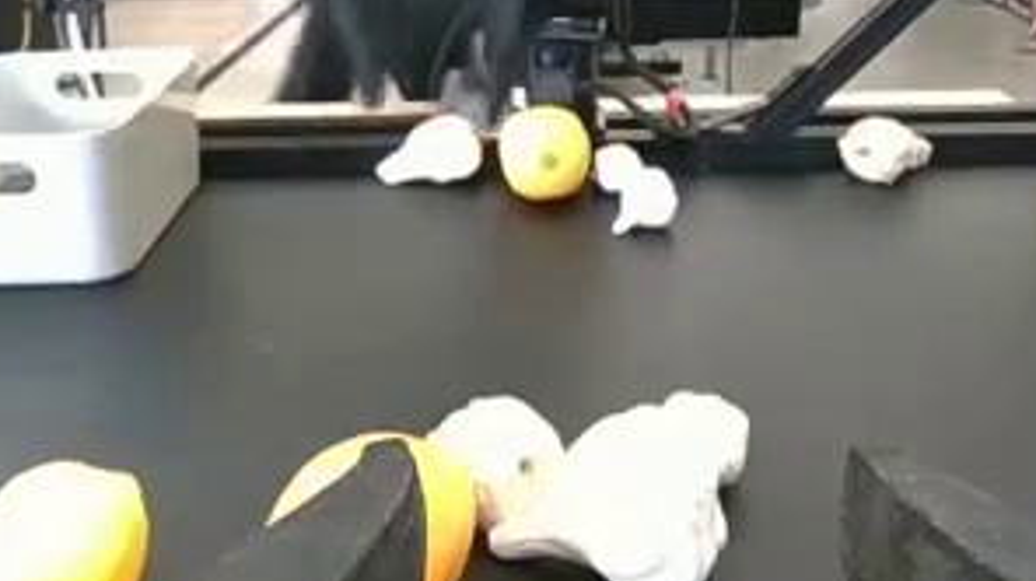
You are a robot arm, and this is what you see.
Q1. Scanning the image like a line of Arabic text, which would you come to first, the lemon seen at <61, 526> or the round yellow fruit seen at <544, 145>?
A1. the round yellow fruit

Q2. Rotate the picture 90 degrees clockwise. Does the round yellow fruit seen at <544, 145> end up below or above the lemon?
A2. below

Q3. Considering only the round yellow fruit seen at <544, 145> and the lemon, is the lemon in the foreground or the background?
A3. the foreground

